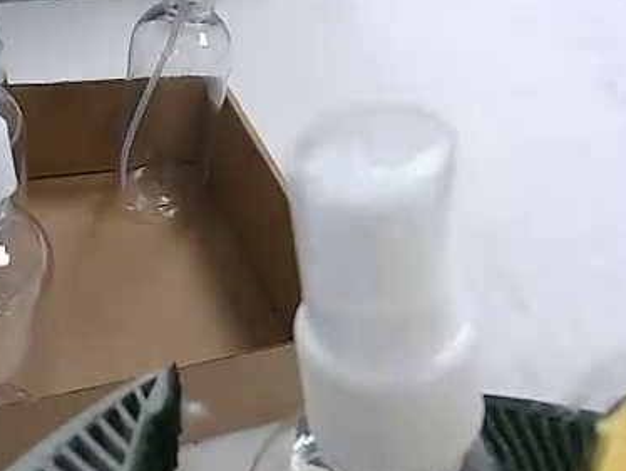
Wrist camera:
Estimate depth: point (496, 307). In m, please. 0.361 m
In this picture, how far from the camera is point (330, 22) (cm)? 52.9 cm
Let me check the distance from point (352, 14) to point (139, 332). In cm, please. 33.0 cm
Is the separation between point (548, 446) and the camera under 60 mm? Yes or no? No
